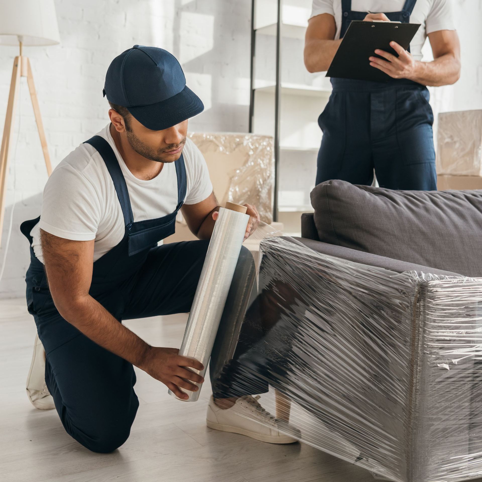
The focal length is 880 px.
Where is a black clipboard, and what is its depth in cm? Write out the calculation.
Pixel: (366, 48)
Endpoints: (326, 76), (420, 24)
Apparent size = sqrt((420 - 326)^2 + (76 - 24)^2) = 107 px
Physical size: about 32.4 cm
Depth = focal length * physical size / apparent size = 880 * 32.4 / 107 = 266.5 cm
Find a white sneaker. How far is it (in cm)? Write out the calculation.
Pixel: (247, 420)
Endpoints: (207, 409), (295, 438)
Apparent size = sqrt((295 - 207)^2 + (438 - 409)^2) = 93 px
Physical size: about 24.5 cm
Depth = focal length * physical size / apparent size = 880 * 24.5 / 93 = 231.8 cm
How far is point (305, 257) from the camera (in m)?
2.05
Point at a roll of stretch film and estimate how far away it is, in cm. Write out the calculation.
Pixel: (213, 288)
Endpoints: (182, 400), (235, 204)
Apparent size = sqrt((235 - 182)^2 + (400 - 204)^2) = 203 px
Physical size: about 48.2 cm
Depth = focal length * physical size / apparent size = 880 * 48.2 / 203 = 208.9 cm
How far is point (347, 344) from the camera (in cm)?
195.1
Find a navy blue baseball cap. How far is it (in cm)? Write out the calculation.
Pixel: (151, 87)
Endpoints: (112, 61), (192, 115)
Apparent size = sqrt((192 - 112)^2 + (115 - 61)^2) = 97 px
Physical size: about 23.1 cm
Depth = focal length * physical size / apparent size = 880 * 23.1 / 97 = 209.6 cm
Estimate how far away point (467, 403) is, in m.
1.86
